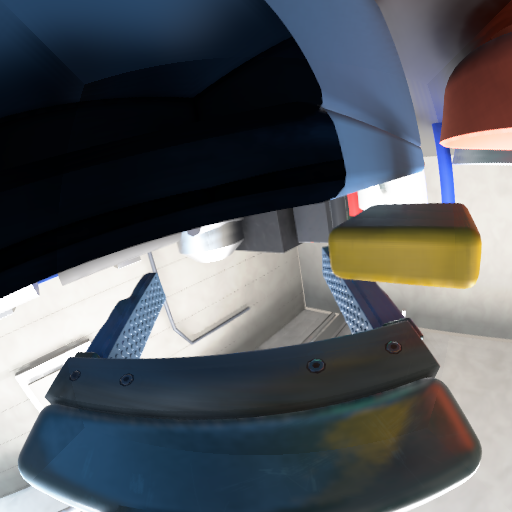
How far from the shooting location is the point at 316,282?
5748 mm

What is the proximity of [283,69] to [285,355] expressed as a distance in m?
0.096

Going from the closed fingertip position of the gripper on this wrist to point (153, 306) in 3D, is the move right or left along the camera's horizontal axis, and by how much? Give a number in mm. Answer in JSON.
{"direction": "left", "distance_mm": 48}

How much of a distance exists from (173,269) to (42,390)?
2567mm

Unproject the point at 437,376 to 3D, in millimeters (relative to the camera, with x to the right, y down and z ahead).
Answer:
(2841, 1886, 2941)

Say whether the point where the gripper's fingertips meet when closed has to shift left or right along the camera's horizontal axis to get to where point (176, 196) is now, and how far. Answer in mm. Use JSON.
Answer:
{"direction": "left", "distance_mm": 27}

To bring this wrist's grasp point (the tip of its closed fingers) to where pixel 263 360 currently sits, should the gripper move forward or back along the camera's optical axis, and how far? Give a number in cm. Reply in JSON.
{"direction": "back", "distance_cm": 9.2}

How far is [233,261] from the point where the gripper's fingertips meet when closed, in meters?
4.260

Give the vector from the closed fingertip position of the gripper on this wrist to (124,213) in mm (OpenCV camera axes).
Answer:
(-46, -29, -56)

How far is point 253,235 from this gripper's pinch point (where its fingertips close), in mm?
735

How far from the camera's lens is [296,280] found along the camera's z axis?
576.8 centimetres

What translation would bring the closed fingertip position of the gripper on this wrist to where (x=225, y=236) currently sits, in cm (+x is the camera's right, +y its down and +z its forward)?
(-9.1, -7.6, 68.2)

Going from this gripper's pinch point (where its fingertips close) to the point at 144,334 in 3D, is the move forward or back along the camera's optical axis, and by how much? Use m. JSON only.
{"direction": "back", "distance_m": 0.033}

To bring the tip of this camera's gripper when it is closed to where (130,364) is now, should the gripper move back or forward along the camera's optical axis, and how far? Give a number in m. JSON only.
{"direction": "back", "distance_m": 0.089}

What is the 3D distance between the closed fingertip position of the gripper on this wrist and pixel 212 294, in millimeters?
4065

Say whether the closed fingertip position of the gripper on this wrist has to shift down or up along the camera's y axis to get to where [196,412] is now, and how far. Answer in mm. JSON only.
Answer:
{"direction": "down", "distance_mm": 24}

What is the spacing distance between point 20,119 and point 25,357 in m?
3.610

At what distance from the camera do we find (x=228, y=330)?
4.388 m

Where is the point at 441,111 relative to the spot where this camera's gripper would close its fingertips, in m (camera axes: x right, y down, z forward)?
(0.196, -0.156, 0.025)

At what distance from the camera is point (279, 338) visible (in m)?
5.143
